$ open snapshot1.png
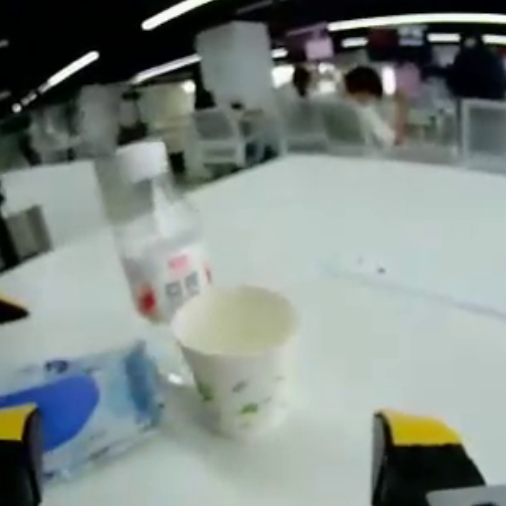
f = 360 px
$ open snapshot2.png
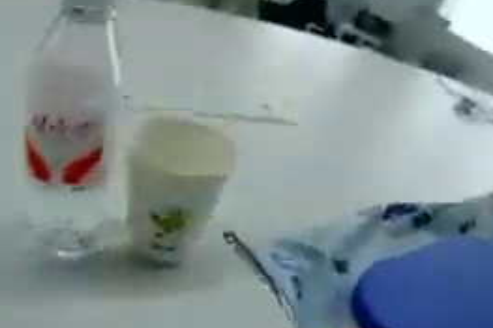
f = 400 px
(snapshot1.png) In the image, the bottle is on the left.
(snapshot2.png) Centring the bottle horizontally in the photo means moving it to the right.
